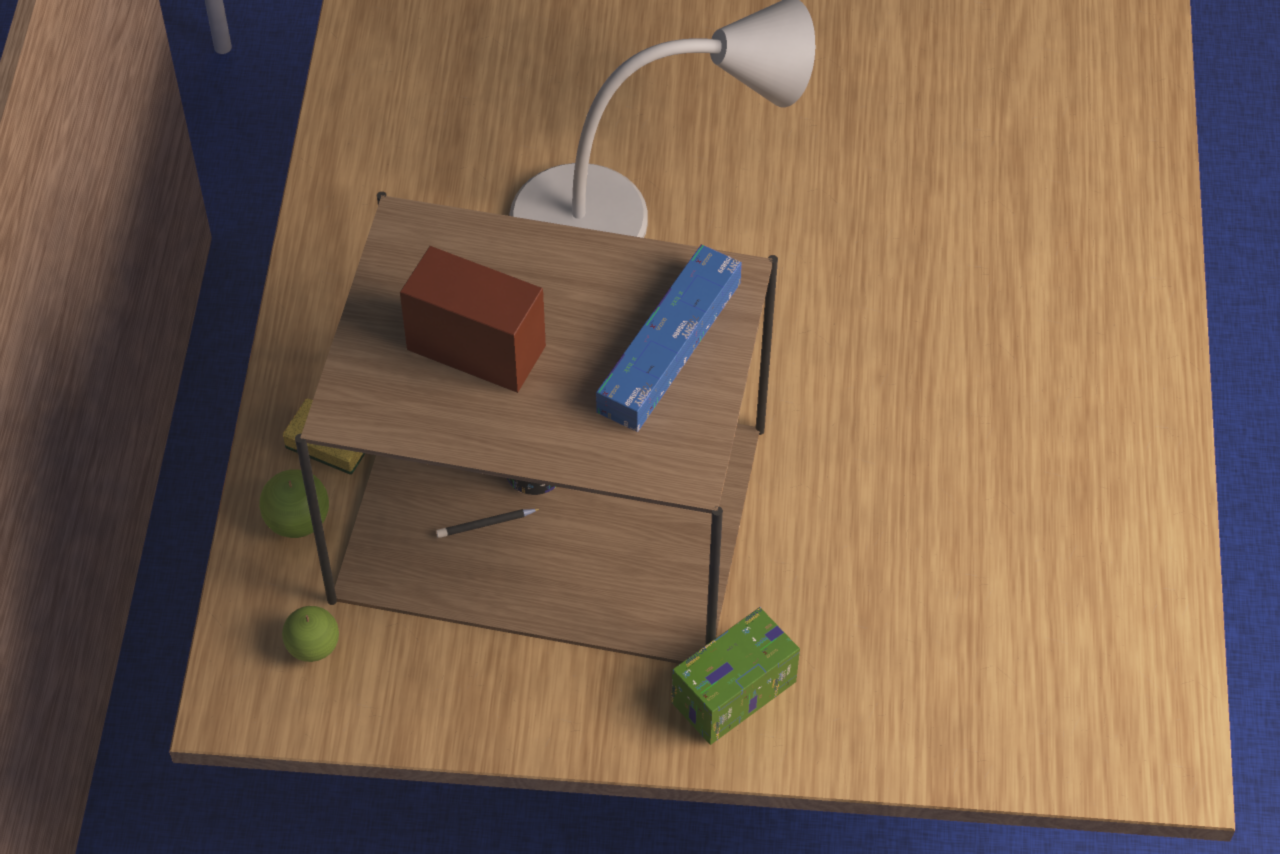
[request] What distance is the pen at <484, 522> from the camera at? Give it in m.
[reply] ~2.80 metres
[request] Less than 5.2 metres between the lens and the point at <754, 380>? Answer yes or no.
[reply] yes
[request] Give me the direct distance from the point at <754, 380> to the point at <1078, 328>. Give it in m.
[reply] ~0.39 metres
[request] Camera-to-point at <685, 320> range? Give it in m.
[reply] ~2.53 metres
